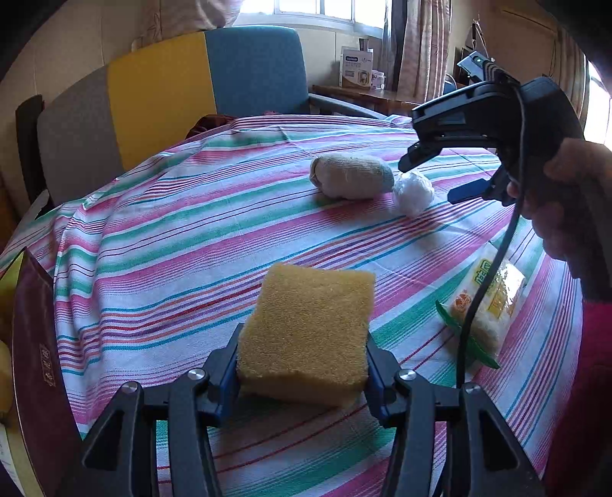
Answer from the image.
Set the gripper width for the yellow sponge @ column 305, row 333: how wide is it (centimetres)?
Around 5.1 centimeters across.

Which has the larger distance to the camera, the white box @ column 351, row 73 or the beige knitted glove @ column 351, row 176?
That's the white box.

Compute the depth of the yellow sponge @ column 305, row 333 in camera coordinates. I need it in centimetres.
9.2 centimeters.

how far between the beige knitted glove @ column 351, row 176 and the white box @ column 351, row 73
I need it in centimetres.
roughly 110.1 centimeters

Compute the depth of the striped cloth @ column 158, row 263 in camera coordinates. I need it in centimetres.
16.2 centimeters, roughly.

